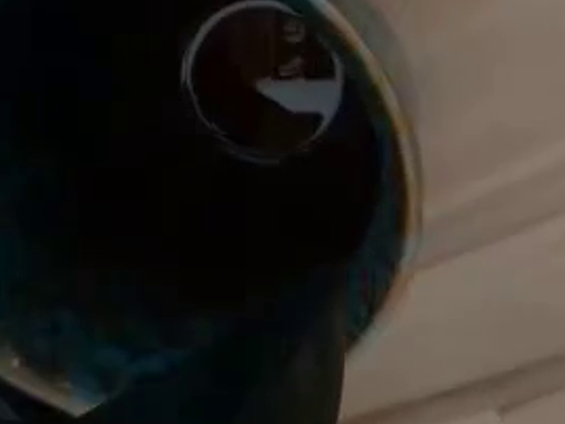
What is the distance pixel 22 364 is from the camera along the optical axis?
0.15 metres

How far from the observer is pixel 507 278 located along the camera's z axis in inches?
9.31

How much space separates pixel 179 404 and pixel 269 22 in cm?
16.8

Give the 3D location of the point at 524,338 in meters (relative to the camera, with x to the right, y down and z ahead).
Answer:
(0.090, 0.048, 0.245)

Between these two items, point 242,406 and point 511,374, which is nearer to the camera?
point 242,406

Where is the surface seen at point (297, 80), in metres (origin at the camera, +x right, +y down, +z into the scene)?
(0.006, -0.042, 0.222)

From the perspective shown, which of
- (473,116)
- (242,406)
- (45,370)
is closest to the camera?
(242,406)

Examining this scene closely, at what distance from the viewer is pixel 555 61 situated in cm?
20.4

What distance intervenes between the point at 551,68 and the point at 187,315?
0.13 metres

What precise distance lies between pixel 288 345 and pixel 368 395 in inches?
7.82

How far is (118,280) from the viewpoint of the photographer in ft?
0.60

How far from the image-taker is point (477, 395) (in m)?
0.26

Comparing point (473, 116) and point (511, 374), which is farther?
point (511, 374)

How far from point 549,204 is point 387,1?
0.289 ft

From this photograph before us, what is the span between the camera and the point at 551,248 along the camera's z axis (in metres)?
0.23

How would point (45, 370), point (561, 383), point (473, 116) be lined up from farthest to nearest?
point (561, 383) → point (473, 116) → point (45, 370)

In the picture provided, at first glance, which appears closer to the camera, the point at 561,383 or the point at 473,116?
the point at 473,116

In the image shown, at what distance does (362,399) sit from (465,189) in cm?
9.5

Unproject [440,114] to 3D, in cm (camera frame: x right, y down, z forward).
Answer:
(5.2, -3.2, 21.8)

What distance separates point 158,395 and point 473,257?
18.4 cm

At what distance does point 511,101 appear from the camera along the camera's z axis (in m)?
0.21

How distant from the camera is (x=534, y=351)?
24.6 centimetres

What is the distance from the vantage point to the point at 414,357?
0.26 m
